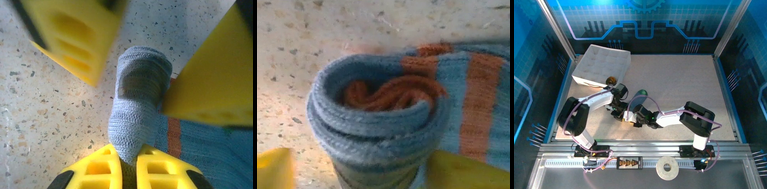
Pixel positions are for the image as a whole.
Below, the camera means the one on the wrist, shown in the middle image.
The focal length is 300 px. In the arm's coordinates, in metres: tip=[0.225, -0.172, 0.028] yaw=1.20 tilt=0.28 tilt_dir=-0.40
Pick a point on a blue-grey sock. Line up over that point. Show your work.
Blue-grey sock: at (377, 118)
Where the gripper would land: (358, 164)
Offset right in the picture ≈ 0.005 m
Offset up in the picture ≈ 0.029 m
Picture right, in the arm's axes = (cos(yaw), sin(yaw)) = (cos(1.20), sin(1.20)) = (0.362, 0.932)
Picture up, in the arm's axes = (-sin(yaw), cos(yaw)) = (-0.932, 0.362)
Move = offset right · picture right + offset up · picture up = 0.005 · (0.362, 0.932) + 0.029 · (-0.932, 0.362) = (-0.025, 0.015) m
New position = tip + move = (0.225, -0.172) + (-0.025, 0.015) = (0.200, -0.157) m
Distance to move = √((-0.025)² + 0.015²) = 0.029 m
Lined up already (within 0.02 m)? 0.029 ≥ 0.02, so no
